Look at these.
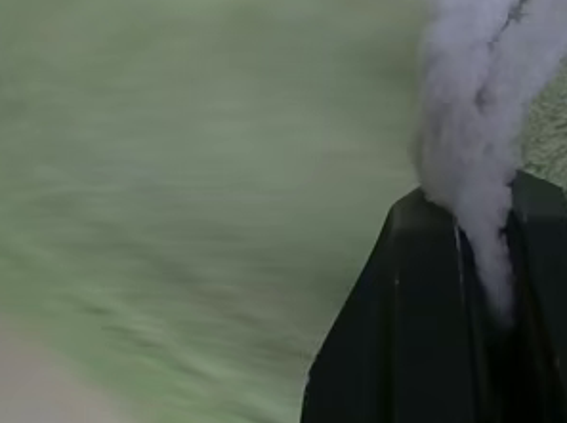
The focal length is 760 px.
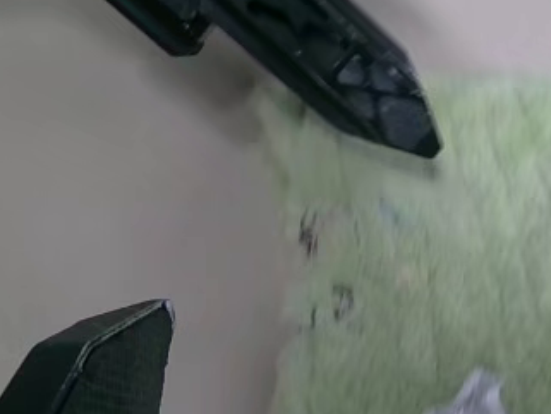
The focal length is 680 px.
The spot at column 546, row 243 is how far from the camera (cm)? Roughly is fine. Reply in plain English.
The spot at column 546, row 243 sits about 19 centimeters away.
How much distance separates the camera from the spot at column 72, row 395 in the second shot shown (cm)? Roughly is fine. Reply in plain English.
Maybe 7 centimeters.
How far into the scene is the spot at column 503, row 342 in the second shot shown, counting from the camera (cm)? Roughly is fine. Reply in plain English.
Estimated at 17 centimeters.
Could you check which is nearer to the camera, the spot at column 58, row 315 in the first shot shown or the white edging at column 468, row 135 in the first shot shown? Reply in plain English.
the white edging at column 468, row 135 in the first shot shown
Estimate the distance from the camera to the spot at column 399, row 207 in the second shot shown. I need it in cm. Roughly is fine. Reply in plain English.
Depth: 20 centimeters.
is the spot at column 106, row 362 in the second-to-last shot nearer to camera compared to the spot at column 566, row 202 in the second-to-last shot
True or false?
false
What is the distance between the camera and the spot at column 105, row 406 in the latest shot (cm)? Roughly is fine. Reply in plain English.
The spot at column 105, row 406 in the latest shot sits about 8 centimeters away.
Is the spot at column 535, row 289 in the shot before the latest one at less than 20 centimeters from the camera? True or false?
true
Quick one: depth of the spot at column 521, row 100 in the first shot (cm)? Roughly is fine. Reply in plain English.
I'd estimate 8 centimeters.
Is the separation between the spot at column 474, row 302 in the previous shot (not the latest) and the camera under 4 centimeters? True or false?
false
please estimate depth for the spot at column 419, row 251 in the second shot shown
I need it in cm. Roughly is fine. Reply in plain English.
The camera is 19 centimeters from the spot at column 419, row 251 in the second shot shown.
